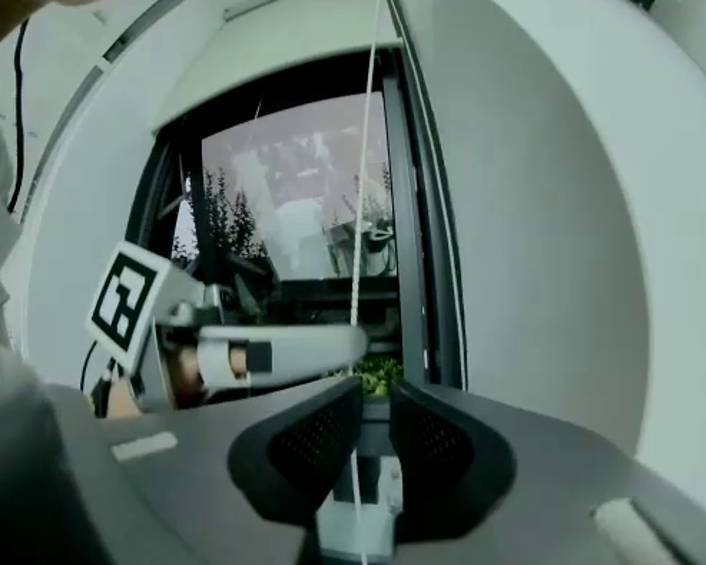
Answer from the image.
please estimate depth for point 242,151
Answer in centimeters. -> 56.7cm
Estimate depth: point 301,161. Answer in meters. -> 0.552m
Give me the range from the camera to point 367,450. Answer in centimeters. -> 28.8cm
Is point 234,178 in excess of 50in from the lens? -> no
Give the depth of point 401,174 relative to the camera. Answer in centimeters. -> 33.3cm
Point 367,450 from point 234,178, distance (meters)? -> 0.748m
